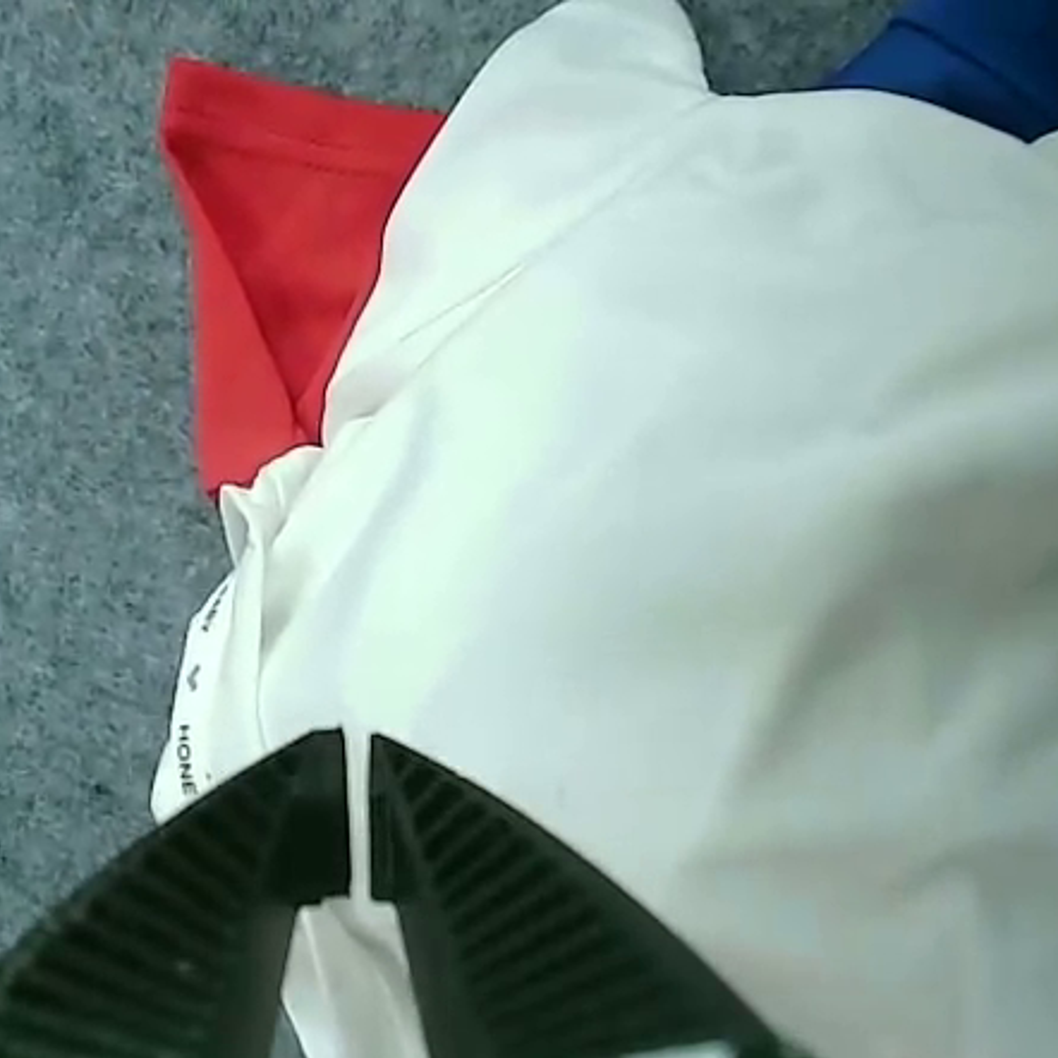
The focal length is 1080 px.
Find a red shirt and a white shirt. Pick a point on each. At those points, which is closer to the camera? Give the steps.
Red shirt: pixel (278, 266), depth ~ 25.8 cm
White shirt: pixel (721, 530), depth ~ 16.2 cm
Comparison: 16.2 < 25.8
Closer to the camera: white shirt
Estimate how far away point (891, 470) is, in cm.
15.7
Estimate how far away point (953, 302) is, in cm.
16.3
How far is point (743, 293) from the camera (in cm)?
17.6
